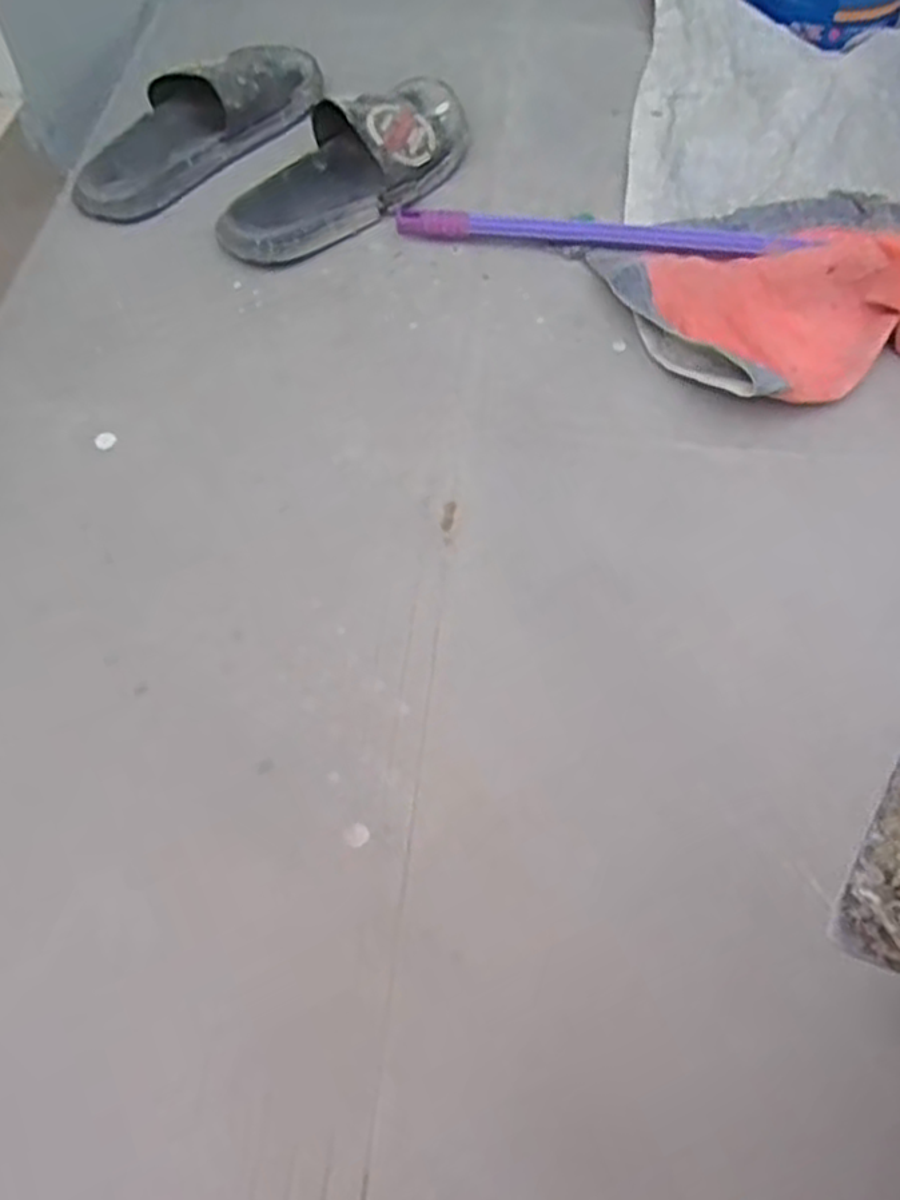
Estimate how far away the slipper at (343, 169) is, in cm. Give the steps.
Edges: (215, 237), (460, 102)
Real span parallel to the image plane ≈ 25.7 cm
Span in the image = √((460 - 215)² + (237 - 102)²) = 280 px
Focal length ≈ 910 px
Depth = focal length × real span / span in the image = 910 × 25.7 / 280 = 83.5 cm
